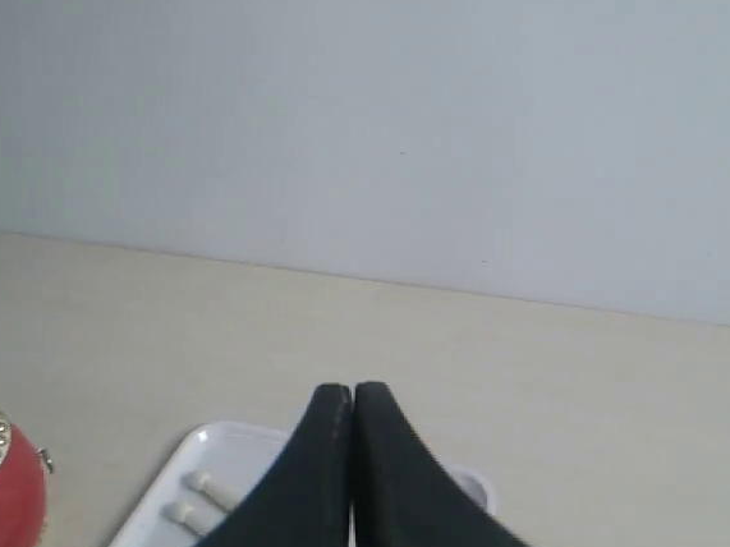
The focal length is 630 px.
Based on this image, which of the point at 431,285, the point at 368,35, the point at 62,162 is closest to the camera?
the point at 368,35

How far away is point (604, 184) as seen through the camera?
1.966ft

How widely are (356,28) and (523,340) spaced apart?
346 millimetres

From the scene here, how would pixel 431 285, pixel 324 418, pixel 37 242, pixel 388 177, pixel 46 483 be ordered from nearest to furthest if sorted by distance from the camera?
pixel 324 418 → pixel 46 483 → pixel 388 177 → pixel 431 285 → pixel 37 242

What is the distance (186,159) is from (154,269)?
6.13 inches

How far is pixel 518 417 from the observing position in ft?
1.815

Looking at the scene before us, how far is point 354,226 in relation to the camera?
2.363ft

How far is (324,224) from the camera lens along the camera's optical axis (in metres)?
0.732

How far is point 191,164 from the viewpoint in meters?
0.744

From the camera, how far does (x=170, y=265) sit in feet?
2.653

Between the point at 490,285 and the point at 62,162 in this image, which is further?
the point at 62,162

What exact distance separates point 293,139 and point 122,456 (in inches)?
14.06

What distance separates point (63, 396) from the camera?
606 mm

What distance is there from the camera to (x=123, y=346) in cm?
66.8

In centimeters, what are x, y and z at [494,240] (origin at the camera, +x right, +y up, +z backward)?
(13.7, 3.5, -67.3)

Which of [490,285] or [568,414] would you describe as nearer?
[568,414]

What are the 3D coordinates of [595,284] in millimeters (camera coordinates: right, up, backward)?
(238, -11, -664)

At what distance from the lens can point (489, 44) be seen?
1.833 feet

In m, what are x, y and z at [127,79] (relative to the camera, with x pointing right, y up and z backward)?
(-0.270, 0.220, -0.707)

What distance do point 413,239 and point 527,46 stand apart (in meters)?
0.238

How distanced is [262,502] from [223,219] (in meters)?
0.724

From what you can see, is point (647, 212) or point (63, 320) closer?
point (647, 212)

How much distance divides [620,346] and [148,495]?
446mm
